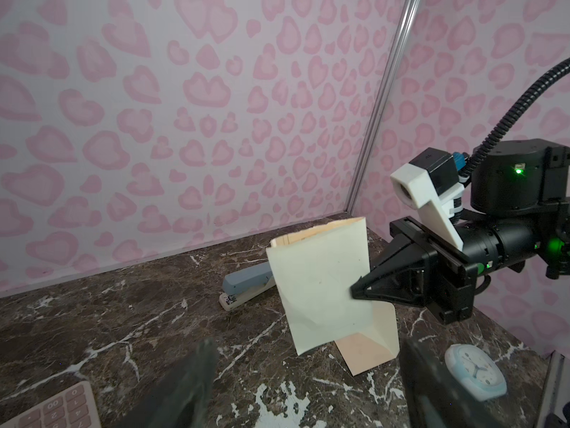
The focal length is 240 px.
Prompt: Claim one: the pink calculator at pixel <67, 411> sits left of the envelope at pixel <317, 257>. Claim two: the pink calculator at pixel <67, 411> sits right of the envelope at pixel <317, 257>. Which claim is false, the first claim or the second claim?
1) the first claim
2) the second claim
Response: 2)

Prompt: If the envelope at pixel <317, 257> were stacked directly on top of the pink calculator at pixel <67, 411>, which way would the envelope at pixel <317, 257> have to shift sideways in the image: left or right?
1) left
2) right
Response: 1)

